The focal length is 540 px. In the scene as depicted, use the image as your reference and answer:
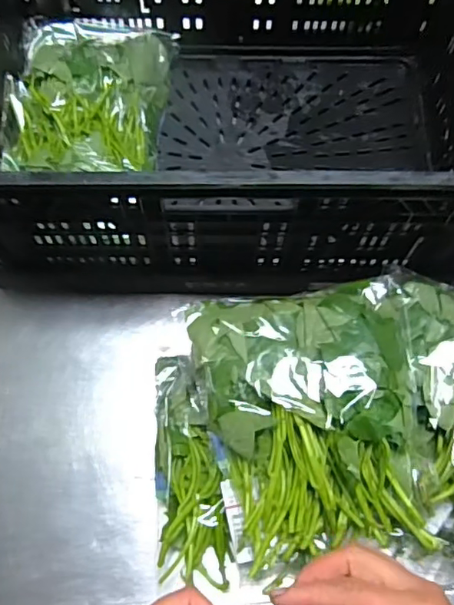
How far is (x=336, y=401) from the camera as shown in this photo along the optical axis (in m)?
0.510

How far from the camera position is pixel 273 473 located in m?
0.523

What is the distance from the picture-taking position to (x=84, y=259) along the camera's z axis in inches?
25.83

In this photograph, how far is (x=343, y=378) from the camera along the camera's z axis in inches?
20.09

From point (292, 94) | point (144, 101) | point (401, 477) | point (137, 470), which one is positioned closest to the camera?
point (401, 477)

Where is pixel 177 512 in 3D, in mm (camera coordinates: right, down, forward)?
(-53, 224, 561)

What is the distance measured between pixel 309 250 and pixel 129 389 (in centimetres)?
27.2

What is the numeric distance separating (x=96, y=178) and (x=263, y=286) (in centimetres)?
26.4

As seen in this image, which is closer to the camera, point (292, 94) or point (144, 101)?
point (144, 101)

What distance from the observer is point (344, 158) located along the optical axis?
0.794m

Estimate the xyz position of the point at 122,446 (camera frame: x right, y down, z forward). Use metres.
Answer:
(-0.124, 0.173, 0.630)

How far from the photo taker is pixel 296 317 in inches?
21.87

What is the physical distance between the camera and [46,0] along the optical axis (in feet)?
2.487

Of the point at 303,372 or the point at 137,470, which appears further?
the point at 137,470

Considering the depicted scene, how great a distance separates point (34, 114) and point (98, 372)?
0.340 m

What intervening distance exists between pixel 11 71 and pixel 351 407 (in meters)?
0.610

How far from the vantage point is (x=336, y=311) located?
554 mm

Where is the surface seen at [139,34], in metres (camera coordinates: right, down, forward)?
(-0.127, -0.380, 0.798)

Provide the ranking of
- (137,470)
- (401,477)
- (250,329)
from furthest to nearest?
(137,470) > (250,329) > (401,477)

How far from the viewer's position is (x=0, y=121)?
2.245 feet

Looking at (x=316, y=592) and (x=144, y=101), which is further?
(x=144, y=101)

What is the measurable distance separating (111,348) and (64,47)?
42.1cm

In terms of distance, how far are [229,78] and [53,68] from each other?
252 millimetres
